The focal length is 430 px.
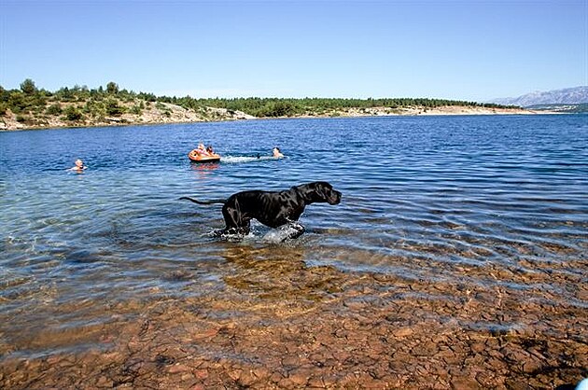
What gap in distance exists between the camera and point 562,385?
3.88 m

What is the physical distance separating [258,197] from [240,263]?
1.66 m

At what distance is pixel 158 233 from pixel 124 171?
49.8 ft

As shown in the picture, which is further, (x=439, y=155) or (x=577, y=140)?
(x=577, y=140)

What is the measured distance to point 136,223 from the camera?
34.7 ft

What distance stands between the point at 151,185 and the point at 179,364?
14091mm

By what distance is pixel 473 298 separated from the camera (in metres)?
5.73

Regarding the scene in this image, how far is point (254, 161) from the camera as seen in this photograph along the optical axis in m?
26.3

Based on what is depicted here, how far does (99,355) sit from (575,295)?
5.97 meters

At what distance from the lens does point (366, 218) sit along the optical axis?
10375 millimetres

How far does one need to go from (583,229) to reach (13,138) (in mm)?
68373

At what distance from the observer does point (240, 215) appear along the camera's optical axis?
8.79 m

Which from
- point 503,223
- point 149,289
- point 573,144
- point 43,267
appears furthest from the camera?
point 573,144

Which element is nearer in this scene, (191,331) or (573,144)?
(191,331)

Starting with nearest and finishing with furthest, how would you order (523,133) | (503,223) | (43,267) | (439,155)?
(43,267)
(503,223)
(439,155)
(523,133)

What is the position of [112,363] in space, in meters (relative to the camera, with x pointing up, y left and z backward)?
(-1.75, 1.89, -4.45)

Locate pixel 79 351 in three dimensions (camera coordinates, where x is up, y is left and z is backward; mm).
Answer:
(-1714, 2348, -4680)

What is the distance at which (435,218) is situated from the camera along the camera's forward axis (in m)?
10.1

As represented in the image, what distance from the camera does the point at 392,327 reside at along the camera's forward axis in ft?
16.5

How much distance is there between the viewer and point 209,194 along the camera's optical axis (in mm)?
15156

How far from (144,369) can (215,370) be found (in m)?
0.73

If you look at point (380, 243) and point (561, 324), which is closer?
point (561, 324)

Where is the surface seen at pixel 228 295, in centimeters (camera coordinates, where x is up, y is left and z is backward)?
(-144, 94, -613)
